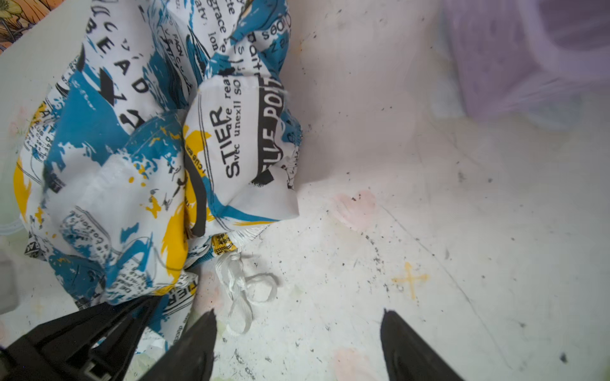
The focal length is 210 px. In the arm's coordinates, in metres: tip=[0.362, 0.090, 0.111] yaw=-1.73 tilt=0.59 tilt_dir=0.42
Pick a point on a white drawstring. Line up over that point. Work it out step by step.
White drawstring: pixel (245, 290)
Where the gripper would land: (335, 265)
Error right in the picture ≈ -0.090 m
Error up in the picture ≈ -0.031 m
Picture right, in the arm's axes = (cos(yaw), sin(yaw)) = (cos(-1.73), sin(-1.73)) = (-0.159, -0.987)
Picture up, in the arm's axes = (-sin(yaw), cos(yaw)) = (0.987, -0.159)
Move = error right · picture right + error up · picture up = -0.090 · (-0.159, -0.987) + (-0.031) · (0.987, -0.159) = (-0.016, 0.094) m
Goal = tip + move = (0.362, 0.090) + (-0.016, 0.094) = (0.346, 0.184) m
Distance to move = √((-0.016)² + 0.094²) = 0.095 m
Lined up before the move (within 0.02 m)? 0.095 ≥ 0.02, so no
